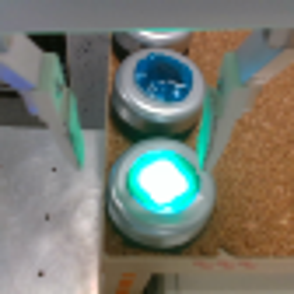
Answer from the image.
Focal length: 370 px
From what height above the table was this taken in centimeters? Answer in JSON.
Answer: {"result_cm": 23.8}
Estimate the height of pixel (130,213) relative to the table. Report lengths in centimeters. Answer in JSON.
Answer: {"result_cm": 3.3}
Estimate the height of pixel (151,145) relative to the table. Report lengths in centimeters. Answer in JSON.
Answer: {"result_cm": 3.6}
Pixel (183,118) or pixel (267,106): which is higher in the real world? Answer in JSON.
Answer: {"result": "pixel (183,118)"}
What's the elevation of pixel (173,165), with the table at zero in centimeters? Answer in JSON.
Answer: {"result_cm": 3.8}
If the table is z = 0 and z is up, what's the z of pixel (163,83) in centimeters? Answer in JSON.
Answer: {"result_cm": 3.9}
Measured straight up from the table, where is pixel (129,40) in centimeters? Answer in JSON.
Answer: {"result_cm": 2.6}
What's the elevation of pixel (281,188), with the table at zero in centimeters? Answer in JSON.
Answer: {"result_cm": 0.0}
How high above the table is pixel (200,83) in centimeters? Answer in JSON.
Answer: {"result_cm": 3.7}
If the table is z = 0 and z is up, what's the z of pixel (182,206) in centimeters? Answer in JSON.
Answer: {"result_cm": 3.7}
